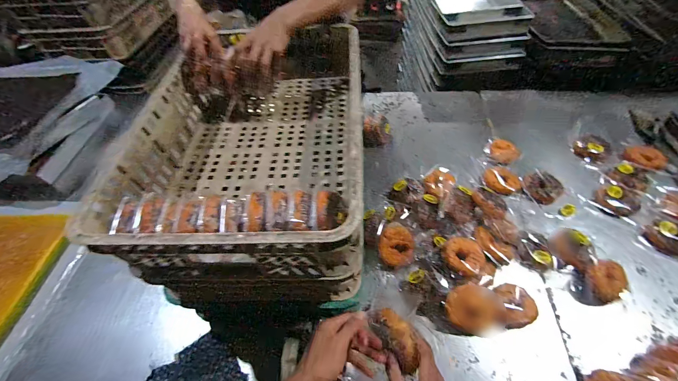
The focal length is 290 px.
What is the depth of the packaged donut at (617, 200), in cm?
80.1
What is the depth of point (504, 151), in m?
0.910
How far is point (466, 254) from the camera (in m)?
0.676
